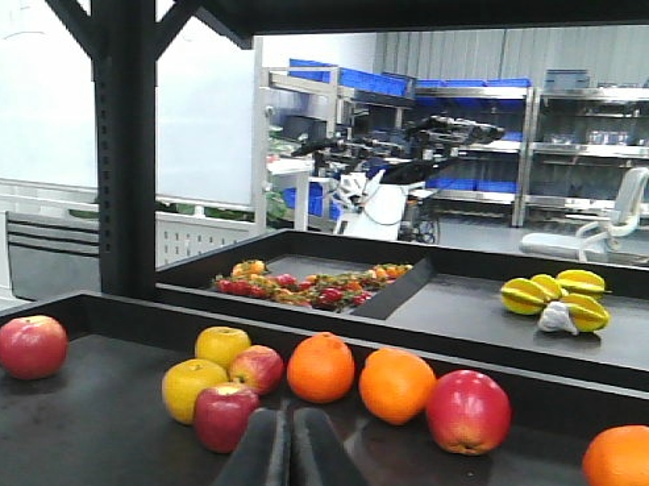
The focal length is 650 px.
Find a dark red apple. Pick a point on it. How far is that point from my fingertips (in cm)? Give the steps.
Where the fingertips would meet: pixel (288, 460), depth ≈ 12.0 cm
Dark red apple: pixel (257, 368), depth ≈ 87.7 cm
Ahead = object depth − fingertip depth = 87.7 − 12.0 = 75.7 cm
Right of the fingertips ≈ -4.1 cm
Down from the fingertips ≈ 6.5 cm
Straight-line distance = √(ahead² + right² + down²) = √(75.7² + (-4.1)² + 6.5²) = 76.1 cm
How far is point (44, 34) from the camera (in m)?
1.991
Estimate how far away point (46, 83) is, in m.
2.030
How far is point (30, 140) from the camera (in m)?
2.119
